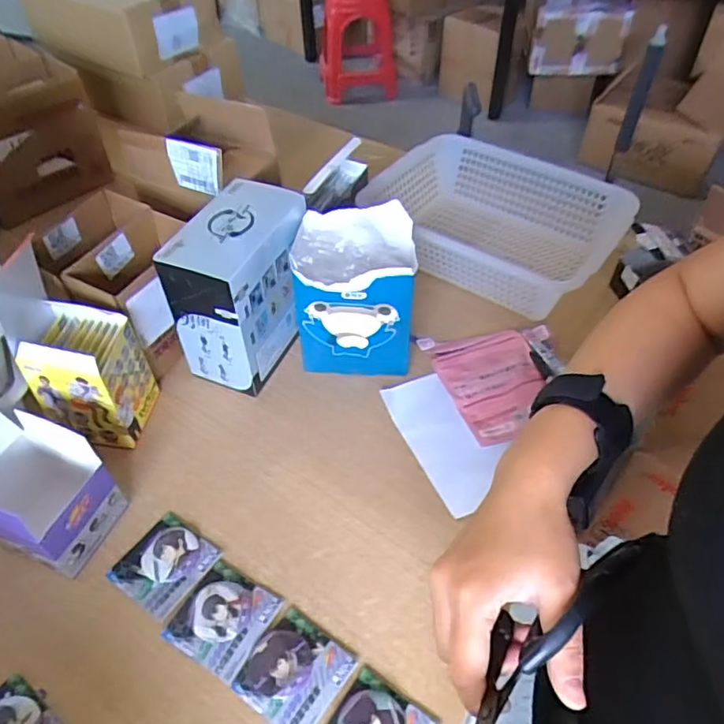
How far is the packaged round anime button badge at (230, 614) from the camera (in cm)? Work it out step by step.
Endpoints: (250, 578), (193, 660)
Physical size ≈ 9.5 cm
Size in pixels = √((250 − 193)² + (660 − 578)²) = 100 px
Focal length ≈ 580 px
Depth = focal length × physical size ÷ size in pixels = 580 × 9.5 ÷ 100 = 55.1 cm
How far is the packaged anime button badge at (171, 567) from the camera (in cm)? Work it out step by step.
Endpoints: (197, 529), (132, 600)
Physical size ≈ 9.8 cm
Size in pixels = √((197 − 132)² + (600 − 529)²) = 96 px
Depth = focal length × physical size ÷ size in pixels = 580 × 9.8 ÷ 96 = 59.2 cm
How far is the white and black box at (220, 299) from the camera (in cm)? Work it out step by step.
Endpoints: (237, 179), (237, 391)
Physical size ≈ 26.3 cm
Size in pixels = 391 − 179 = 212 px
Depth = focal length × physical size ÷ size in pixels = 580 × 26.3 ÷ 212 = 72.0 cm
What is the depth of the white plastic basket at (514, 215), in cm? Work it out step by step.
Endpoints: (383, 170), (600, 266)
Physical size ≈ 36.1 cm
Size in pixels = √((600 − 383)² + (266 − 170)²) = 237 px
Depth = focal length × physical size ÷ size in pixels = 580 × 36.1 ÷ 237 = 88.3 cm
